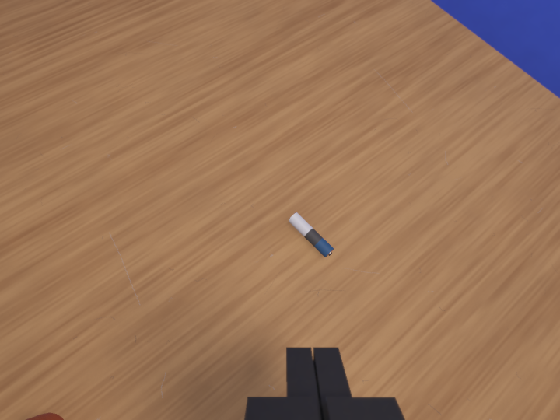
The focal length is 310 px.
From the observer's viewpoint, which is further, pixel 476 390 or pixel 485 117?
pixel 485 117

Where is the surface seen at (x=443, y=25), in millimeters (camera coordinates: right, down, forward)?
(199, -224, 381)

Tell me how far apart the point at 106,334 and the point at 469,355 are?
0.274 meters

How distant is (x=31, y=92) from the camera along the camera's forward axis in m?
0.307

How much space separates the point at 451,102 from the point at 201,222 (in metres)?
0.289

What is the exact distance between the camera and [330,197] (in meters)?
0.284

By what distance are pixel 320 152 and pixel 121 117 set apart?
19.5 centimetres

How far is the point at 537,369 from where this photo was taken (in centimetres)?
24.0

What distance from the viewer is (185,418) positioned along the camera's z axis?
0.214 metres

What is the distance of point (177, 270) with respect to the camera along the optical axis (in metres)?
0.251

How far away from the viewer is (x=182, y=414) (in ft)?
0.705

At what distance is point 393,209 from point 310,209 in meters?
0.076

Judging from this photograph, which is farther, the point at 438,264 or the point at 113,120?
the point at 113,120

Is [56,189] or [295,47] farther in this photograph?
[295,47]

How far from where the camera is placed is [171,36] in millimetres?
346

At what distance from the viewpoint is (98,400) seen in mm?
215

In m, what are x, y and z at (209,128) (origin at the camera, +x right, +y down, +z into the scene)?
(-0.068, -0.079, 0.304)

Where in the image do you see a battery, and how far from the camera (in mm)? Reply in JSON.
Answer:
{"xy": [311, 235], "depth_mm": 258}
